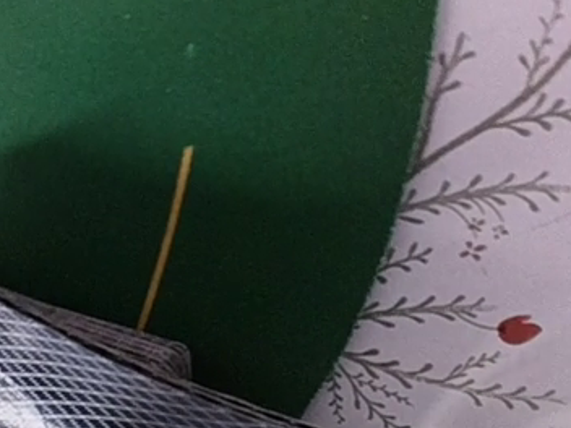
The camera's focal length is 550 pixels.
what's the real distance the point at (158, 391) to the point at (370, 81)
A: 673mm
B: 64mm
C: 307mm
D: 140mm
B

The point at (205, 307) or the point at (458, 99), which one's closer?
A: the point at (458, 99)
B: the point at (205, 307)
A

What's the range from the camera to the point at (130, 365)?
A: 95mm
B: 180mm
A

Can you tell if the point at (390, 362) is more than 80mm away from the camera?
A: No
B: Yes
B

